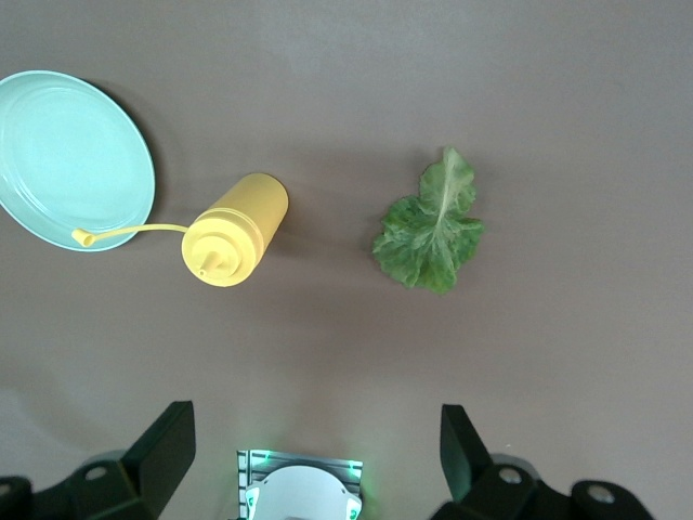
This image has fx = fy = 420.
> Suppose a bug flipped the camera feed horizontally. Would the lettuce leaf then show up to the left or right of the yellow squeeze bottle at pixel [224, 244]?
left
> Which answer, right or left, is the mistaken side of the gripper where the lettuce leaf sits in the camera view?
left
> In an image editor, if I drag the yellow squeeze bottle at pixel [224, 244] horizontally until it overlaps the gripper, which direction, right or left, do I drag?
right
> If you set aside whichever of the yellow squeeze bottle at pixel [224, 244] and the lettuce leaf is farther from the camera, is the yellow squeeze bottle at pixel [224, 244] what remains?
yes
